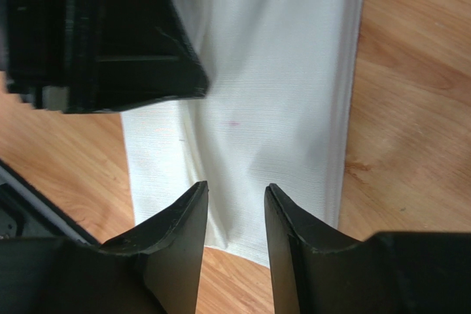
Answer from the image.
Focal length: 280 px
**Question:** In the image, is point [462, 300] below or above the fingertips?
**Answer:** below

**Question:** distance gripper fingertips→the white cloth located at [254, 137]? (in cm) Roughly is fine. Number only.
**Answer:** 5

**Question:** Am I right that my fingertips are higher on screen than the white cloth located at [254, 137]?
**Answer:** no

